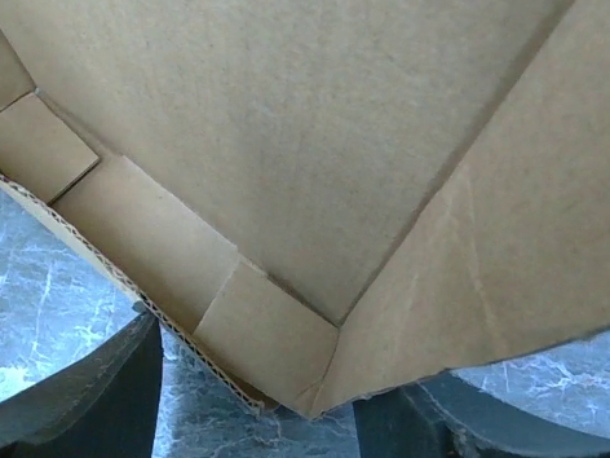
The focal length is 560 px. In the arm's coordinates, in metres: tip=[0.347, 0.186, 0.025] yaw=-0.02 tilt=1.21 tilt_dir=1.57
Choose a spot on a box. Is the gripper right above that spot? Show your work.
Box: at (409, 158)
Going straight down, the gripper lands at: (254, 328)
Offset right in the image ≈ 0.026 m
Offset up in the image ≈ 0.008 m
Image right, in the arm's axes = (cos(yaw), sin(yaw)) = (cos(-0.02), sin(-0.02)) = (1.000, -0.020)
Image up, in the arm's axes = (-sin(yaw), cos(yaw)) = (0.020, 1.000)
Move = offset right · image right + offset up · image up = 0.026 · (1.000, -0.020) + 0.008 · (0.020, 1.000) = (0.026, 0.007) m
New position = tip + move = (0.347, 0.186) + (0.026, 0.007) = (0.373, 0.193) m
Length of the move = √(0.026² + 0.007²) = 0.027 m
Lined up (within 0.02 m)? 0.027 ≥ 0.02, so no
